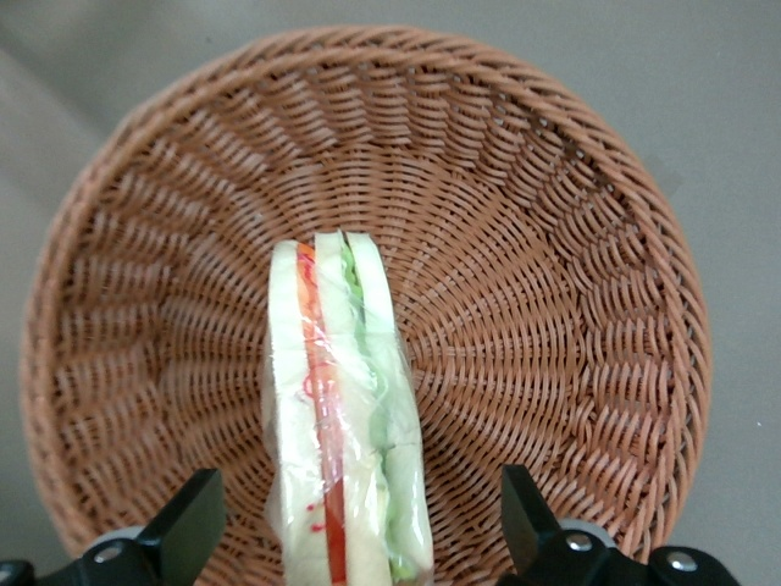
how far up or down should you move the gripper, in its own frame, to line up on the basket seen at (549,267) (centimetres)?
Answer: up by 5.5cm
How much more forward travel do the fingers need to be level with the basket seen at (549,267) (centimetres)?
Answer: 9.0cm
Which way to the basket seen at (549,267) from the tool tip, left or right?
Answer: right
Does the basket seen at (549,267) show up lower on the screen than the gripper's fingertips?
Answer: no
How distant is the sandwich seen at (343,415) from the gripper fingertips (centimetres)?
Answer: 1.5cm
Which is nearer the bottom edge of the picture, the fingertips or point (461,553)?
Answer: point (461,553)
